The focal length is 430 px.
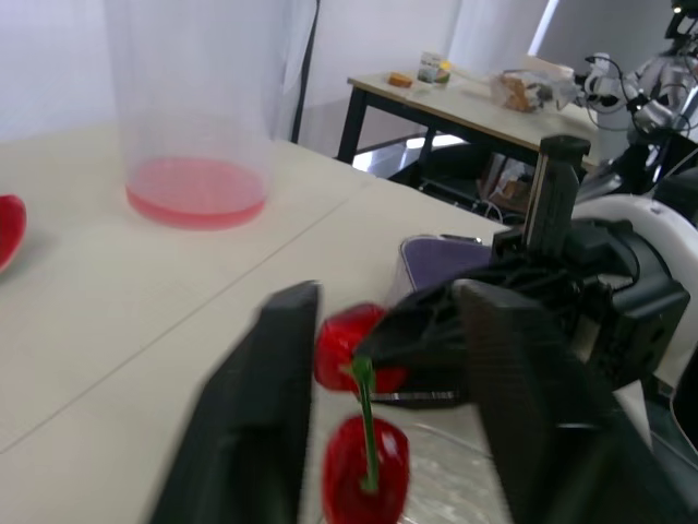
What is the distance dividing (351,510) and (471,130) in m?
1.18

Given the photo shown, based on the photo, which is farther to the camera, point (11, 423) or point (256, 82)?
point (256, 82)

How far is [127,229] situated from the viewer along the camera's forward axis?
0.44 m

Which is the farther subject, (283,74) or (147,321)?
(283,74)

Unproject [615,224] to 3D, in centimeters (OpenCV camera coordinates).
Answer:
(9.3, -1.3, 14.9)

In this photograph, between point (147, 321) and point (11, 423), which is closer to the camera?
point (11, 423)

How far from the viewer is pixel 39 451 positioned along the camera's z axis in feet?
0.79

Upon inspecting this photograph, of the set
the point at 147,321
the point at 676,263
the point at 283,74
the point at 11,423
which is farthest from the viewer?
the point at 283,74

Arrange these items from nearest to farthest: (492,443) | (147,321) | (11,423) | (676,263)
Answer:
(492,443) → (676,263) → (11,423) → (147,321)

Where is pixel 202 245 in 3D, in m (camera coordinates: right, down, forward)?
(-0.156, -0.017, 0.446)

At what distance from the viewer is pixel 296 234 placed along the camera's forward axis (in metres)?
0.50

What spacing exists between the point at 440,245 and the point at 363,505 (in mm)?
347

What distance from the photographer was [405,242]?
37.9 cm

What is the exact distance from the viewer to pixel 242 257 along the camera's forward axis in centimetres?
44.3

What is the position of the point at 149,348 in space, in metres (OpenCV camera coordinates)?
(-0.152, 0.066, 0.320)

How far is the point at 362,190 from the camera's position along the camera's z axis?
25.74 inches

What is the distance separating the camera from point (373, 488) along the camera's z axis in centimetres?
9.6

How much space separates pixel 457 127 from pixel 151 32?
0.94 metres

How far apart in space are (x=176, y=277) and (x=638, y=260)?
0.36 meters

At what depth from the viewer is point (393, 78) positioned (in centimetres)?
129.8

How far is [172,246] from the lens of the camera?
43.5cm

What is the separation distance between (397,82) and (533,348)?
1.36 metres

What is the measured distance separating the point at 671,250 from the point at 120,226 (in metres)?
0.46
